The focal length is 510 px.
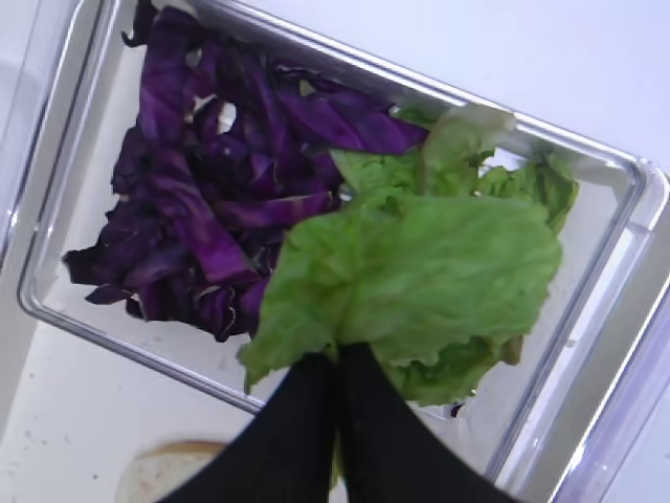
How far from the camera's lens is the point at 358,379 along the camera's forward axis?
95 millimetres

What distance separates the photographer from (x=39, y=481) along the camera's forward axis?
26.5cm

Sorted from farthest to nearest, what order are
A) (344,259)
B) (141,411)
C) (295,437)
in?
(141,411) → (344,259) → (295,437)

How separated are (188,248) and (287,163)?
0.054 m

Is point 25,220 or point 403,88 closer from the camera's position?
point 403,88

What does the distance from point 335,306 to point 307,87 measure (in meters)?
0.121

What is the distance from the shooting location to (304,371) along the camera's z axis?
9.8 cm

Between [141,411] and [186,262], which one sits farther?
[141,411]

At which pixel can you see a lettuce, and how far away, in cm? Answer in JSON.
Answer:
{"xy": [415, 279], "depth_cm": 11.1}

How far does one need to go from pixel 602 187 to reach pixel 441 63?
0.270ft

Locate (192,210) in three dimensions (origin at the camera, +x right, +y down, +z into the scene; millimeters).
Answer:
(-58, -10, 204)

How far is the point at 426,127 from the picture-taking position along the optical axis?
20.7 cm

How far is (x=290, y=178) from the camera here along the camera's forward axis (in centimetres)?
20.7

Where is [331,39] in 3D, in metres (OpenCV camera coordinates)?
(-0.003, -0.076, 0.200)

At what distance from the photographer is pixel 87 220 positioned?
242mm

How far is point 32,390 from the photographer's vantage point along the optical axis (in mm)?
260

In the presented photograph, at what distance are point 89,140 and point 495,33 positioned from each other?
0.603ft

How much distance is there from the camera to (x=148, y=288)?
215mm
